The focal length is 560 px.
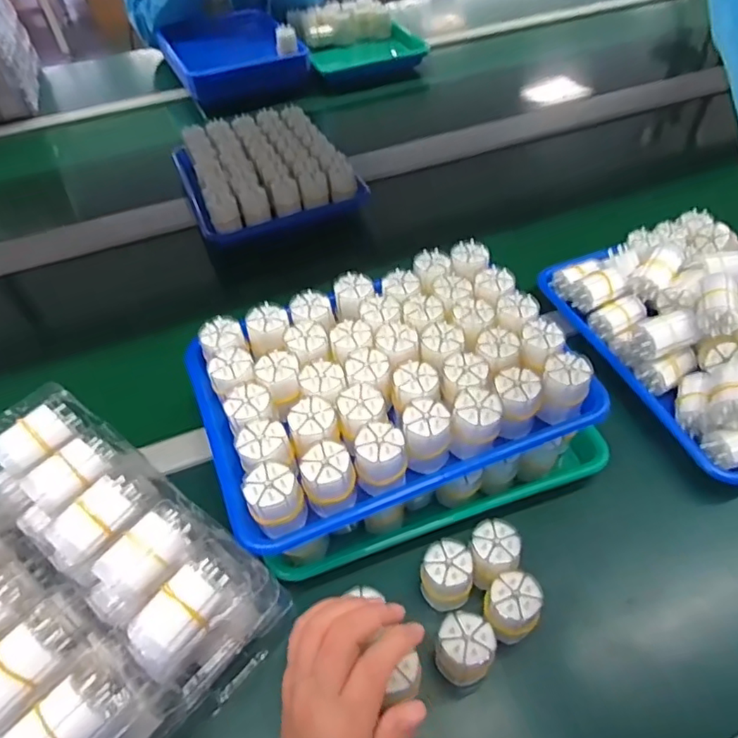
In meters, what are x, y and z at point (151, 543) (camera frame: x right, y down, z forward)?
(-0.151, 0.121, 0.389)

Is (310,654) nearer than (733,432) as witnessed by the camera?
Yes

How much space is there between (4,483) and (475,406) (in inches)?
15.70

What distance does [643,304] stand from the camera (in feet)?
2.10

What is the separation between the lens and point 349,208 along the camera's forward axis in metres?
0.87

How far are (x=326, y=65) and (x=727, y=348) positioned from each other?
4.107 feet

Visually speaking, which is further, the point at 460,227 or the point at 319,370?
the point at 460,227

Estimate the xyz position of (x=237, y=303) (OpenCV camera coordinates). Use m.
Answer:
(-0.200, -0.098, 0.876)

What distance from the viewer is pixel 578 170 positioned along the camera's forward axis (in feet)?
2.53

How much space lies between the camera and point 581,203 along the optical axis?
0.79 meters

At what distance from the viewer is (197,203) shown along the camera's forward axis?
85.4 cm

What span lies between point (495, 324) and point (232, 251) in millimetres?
495

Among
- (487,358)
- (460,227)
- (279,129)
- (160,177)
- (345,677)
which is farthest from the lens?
(160,177)

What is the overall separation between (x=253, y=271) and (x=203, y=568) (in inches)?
22.72

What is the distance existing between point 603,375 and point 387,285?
0.27m

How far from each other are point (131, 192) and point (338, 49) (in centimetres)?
61.4

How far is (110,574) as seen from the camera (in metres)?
0.38

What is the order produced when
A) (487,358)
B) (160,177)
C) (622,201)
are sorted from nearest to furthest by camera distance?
1. (487,358)
2. (622,201)
3. (160,177)

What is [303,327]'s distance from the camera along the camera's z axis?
0.52 metres

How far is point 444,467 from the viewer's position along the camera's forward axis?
0.48 meters

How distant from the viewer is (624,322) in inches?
24.84

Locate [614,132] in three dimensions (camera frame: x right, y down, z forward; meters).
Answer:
(0.308, -0.295, 0.720)

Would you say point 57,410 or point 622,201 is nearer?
point 57,410
